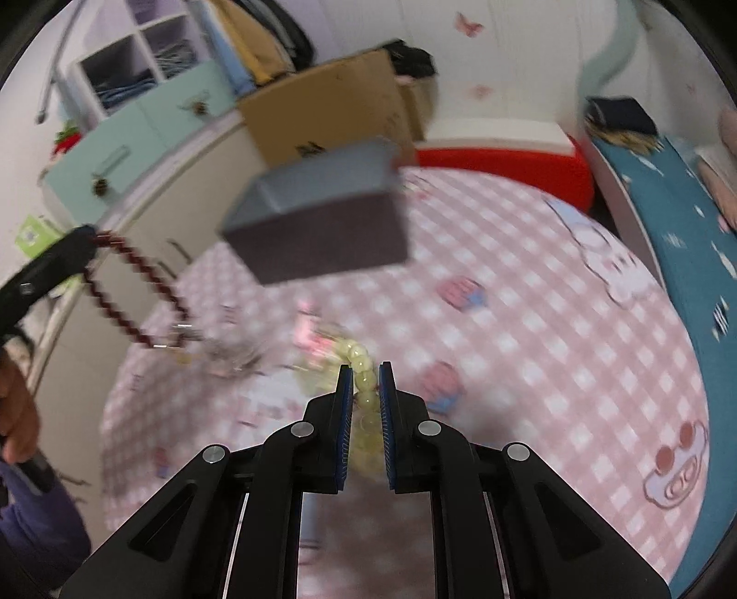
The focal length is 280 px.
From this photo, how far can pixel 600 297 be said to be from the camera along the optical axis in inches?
5.71

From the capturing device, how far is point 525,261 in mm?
182

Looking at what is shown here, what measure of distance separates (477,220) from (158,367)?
13.47 inches

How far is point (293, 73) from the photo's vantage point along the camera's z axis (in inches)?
35.73

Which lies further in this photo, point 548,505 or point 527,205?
point 527,205

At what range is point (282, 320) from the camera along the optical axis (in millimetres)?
221

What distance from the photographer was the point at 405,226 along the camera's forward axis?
201mm

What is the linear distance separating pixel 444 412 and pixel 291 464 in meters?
0.103

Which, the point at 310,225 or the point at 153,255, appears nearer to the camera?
the point at 310,225

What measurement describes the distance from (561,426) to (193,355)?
288 millimetres

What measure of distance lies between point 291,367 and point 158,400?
157mm

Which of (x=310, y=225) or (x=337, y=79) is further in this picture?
(x=337, y=79)

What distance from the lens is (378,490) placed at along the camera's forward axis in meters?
0.128

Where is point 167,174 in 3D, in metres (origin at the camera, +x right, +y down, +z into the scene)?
(-0.566, -0.382, 0.616)

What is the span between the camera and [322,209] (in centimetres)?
17.9

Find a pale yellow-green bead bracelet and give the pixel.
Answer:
[362, 364]

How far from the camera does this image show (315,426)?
3.22 inches

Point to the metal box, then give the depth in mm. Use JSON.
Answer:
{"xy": [323, 217], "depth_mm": 184}

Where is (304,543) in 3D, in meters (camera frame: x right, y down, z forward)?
(-0.033, 0.133, 0.117)
